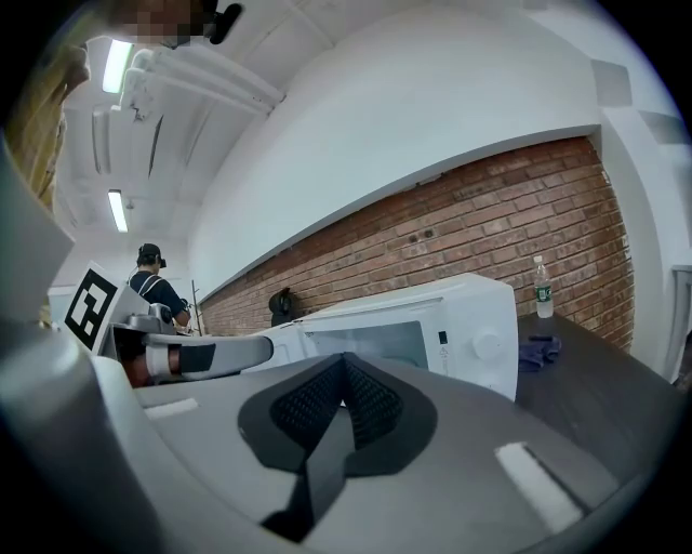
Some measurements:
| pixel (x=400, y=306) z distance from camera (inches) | 10.5 |
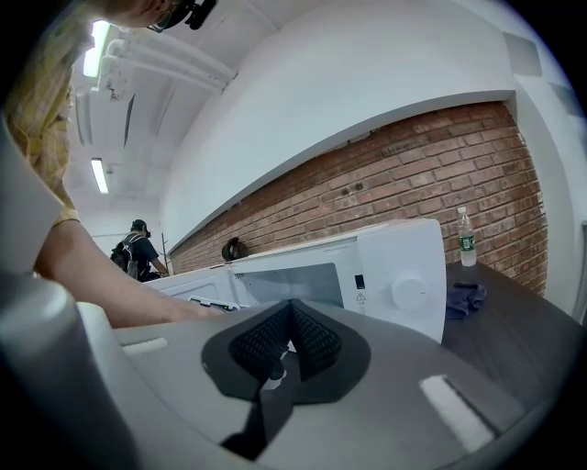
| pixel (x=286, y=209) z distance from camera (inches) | 33.4 |
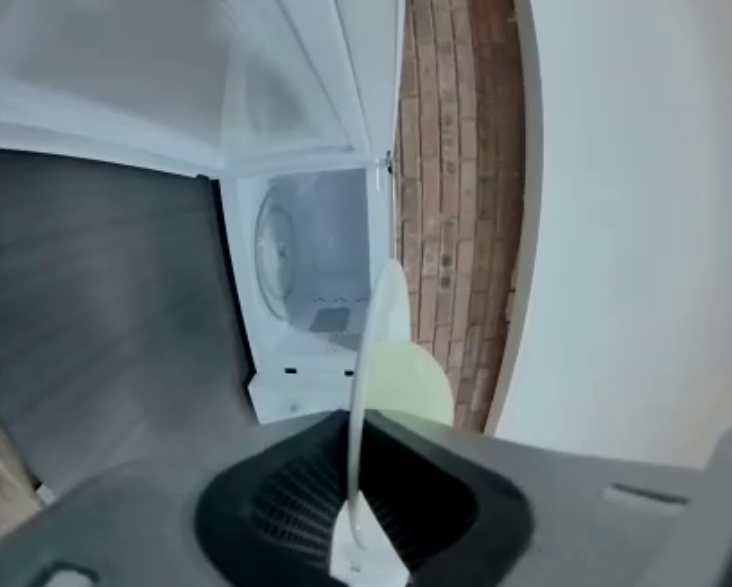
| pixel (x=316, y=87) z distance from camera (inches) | 5.2 |
